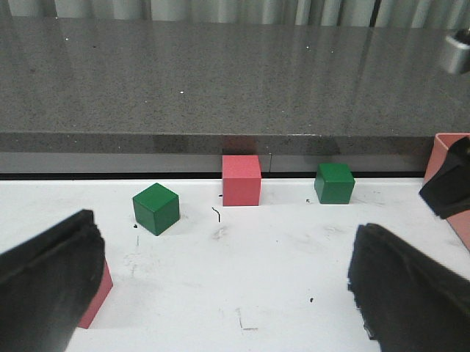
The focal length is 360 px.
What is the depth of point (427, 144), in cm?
61.0
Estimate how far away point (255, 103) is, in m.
0.675
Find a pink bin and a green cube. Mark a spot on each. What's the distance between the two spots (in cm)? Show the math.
Pink bin: at (459, 221), depth ≈ 53.8 cm
Green cube: at (156, 204), depth ≈ 50.9 cm
Difference in the image plane ≈ 44.5 cm
Depth difference = 53.8 - 50.9 = 2.9 cm
Total distance = sqrt(difference in the image plane^2 + depth difference^2) = sqrt(44.5^2 + 2.9^2) = 44.6 cm
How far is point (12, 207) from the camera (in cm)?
56.3
